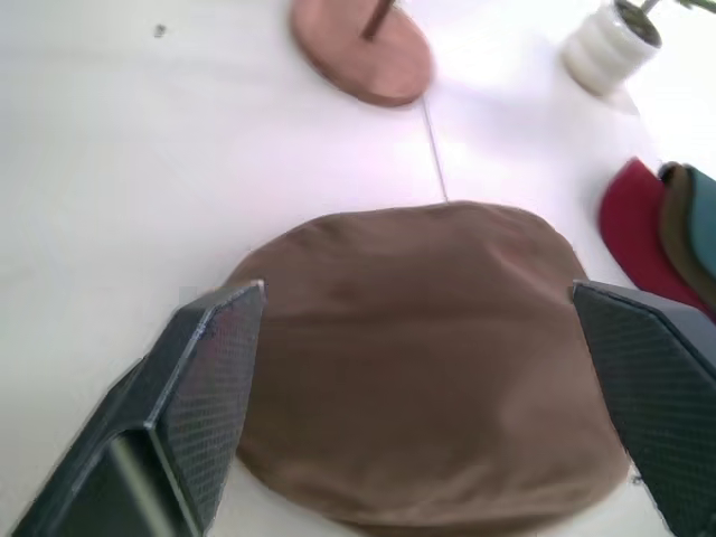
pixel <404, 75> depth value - 41.0 centimetres
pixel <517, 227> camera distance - 28.0 centimetres
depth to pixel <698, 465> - 6.4 centimetres
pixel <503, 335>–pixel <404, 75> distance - 29.0 centimetres
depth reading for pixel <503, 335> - 21.3 centimetres
